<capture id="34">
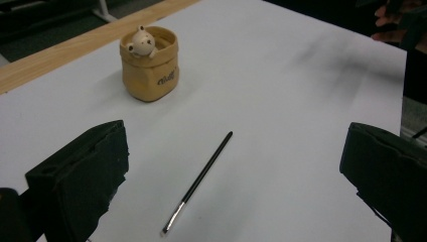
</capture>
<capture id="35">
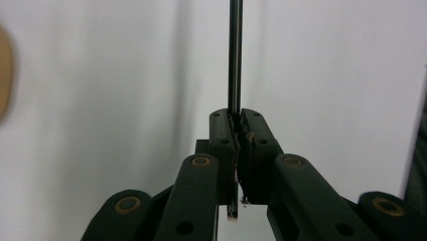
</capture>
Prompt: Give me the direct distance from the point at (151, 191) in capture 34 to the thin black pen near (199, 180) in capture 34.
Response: 53 millimeters

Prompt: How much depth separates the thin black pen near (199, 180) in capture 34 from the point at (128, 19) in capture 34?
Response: 264 millimeters

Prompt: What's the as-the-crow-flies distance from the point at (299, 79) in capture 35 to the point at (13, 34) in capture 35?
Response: 217 millimeters

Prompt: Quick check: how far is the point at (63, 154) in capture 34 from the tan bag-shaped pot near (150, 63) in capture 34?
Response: 229 millimeters

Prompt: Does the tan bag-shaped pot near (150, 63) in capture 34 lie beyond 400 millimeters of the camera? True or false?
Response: false

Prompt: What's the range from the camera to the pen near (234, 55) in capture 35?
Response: 92 millimeters

